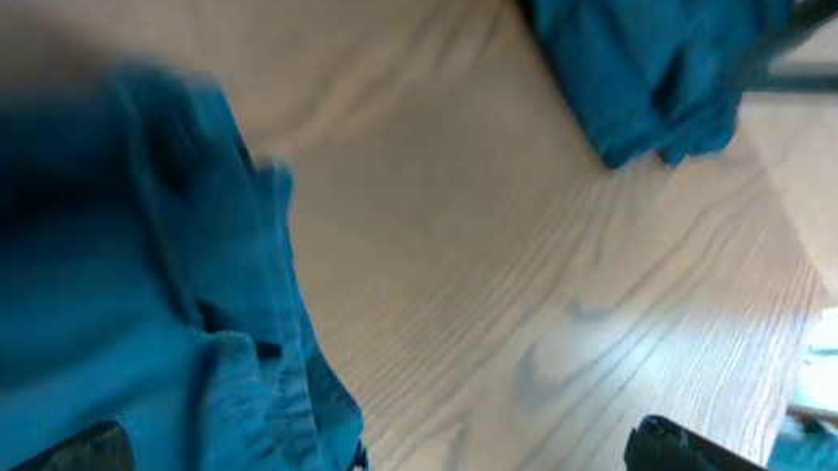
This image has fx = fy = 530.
Operator: Am I, at my fingertips, closer than 100 cm to the blue cloth at (643, 30)? (yes/no)
Robot: Yes.
Operator: The garment at (77, 299): still ahead of the fingertips after they advance 5.9 cm in the direction they face? (yes/no)
Robot: Yes.
Operator: Looking at the image, how far left or right of the fingertips is the garment at (77, 299)? Round it. Use a full sentence.
Robot: Relative to the jaws, the side-to-side position of the garment at (77, 299) is 11 cm left.
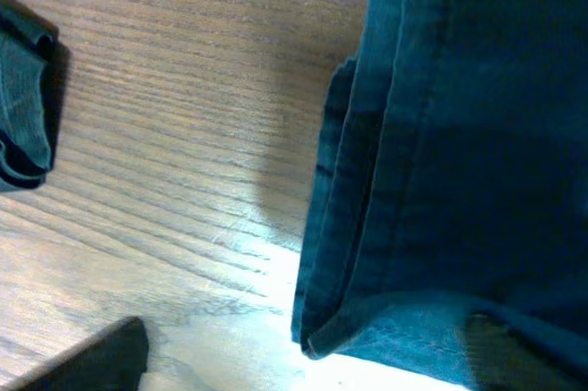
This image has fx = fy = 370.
Operator: Am I, at my fingertips, closer than 3 cm to the garment at (488, 213)? (yes/no)
Robot: No.
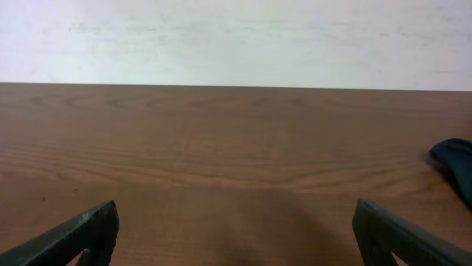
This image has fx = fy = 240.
Operator: Am I, at my fingertips, closer than 88 cm to the black garment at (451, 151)? (yes/no)
Robot: Yes.
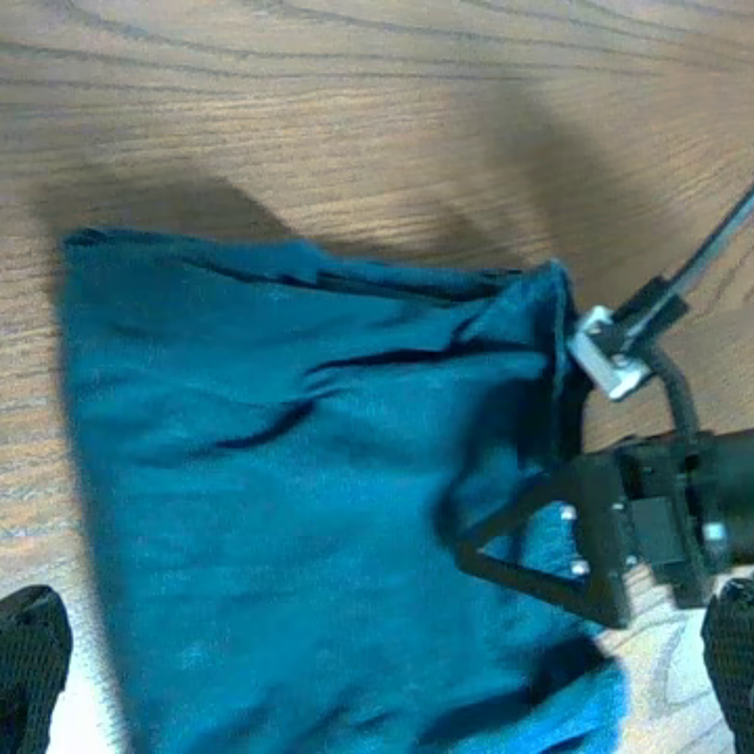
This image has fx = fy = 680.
Operator: Am I, at my fingertips, closer than 60 cm to the blue cloth at (325, 401)? (yes/no)
Robot: Yes.
